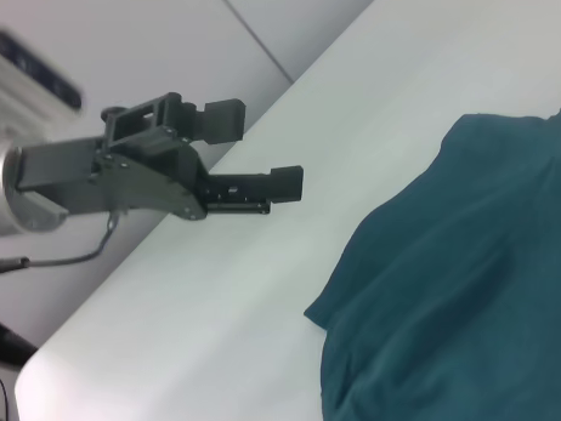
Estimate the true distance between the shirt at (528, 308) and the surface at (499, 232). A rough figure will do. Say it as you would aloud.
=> fifty-nine millimetres
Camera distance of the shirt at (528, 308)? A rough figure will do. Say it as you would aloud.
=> three hundred eighty millimetres
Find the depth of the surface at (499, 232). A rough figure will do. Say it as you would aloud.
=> four hundred twenty-five millimetres
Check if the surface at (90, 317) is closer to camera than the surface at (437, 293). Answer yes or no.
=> no
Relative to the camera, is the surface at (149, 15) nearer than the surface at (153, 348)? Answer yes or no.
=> no
